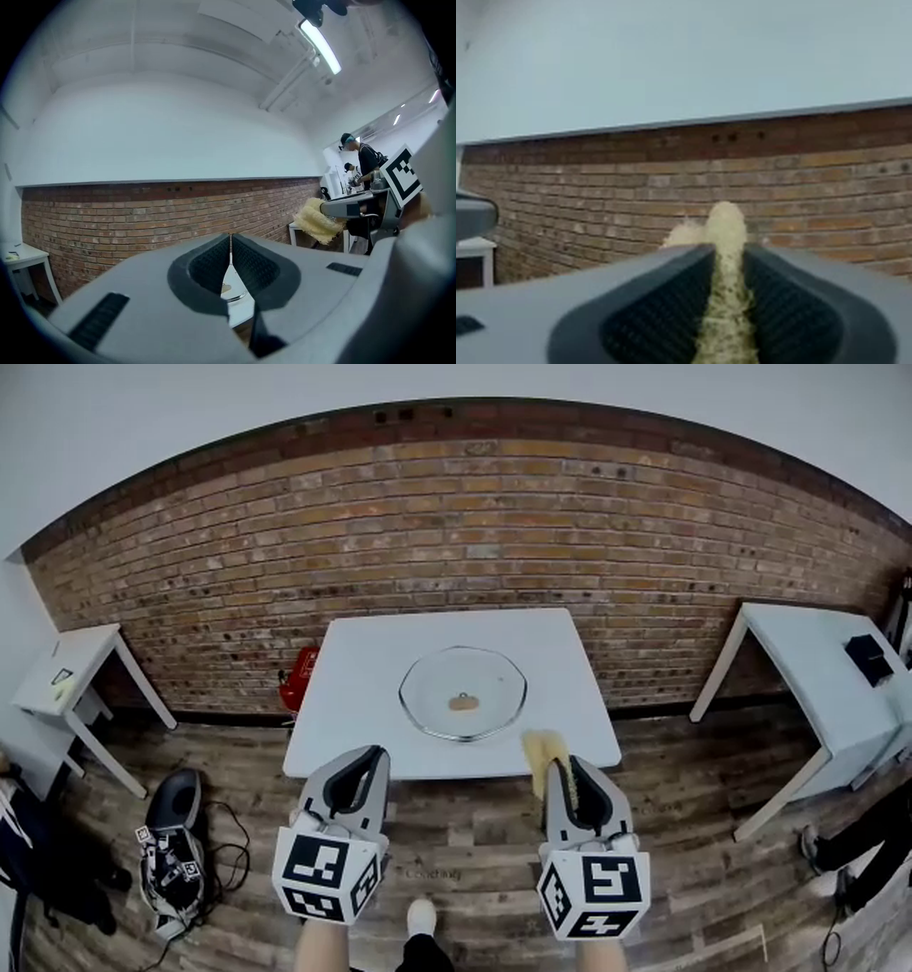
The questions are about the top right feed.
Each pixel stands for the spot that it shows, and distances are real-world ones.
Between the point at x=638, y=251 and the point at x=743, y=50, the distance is 0.954m.
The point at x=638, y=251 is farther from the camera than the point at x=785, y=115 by 0.332m.
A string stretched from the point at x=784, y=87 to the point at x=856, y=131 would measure 0.329m.
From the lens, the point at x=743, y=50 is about 0.909m away.
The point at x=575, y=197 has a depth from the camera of 1.394m.
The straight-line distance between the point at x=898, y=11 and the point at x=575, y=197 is 1.685m.
